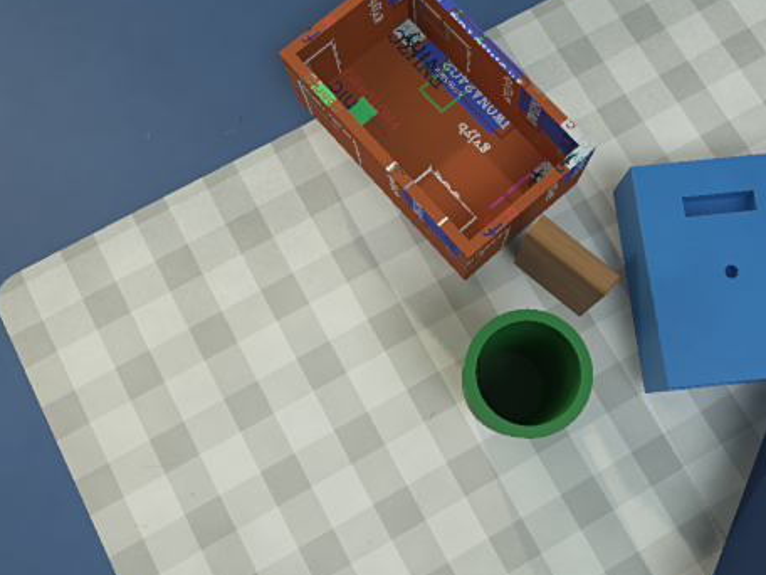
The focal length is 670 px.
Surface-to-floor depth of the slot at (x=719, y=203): 0.9cm
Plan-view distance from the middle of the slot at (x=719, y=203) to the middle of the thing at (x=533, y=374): 12.4cm
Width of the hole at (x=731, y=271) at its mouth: 0.6cm
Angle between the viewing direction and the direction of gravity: 13°
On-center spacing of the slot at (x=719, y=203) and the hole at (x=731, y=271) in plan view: 3.2cm
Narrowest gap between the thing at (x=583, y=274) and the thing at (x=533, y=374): 2.5cm
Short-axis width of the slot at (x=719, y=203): 1.0cm
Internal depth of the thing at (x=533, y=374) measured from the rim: 7.7cm
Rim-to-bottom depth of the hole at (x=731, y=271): 0.6cm
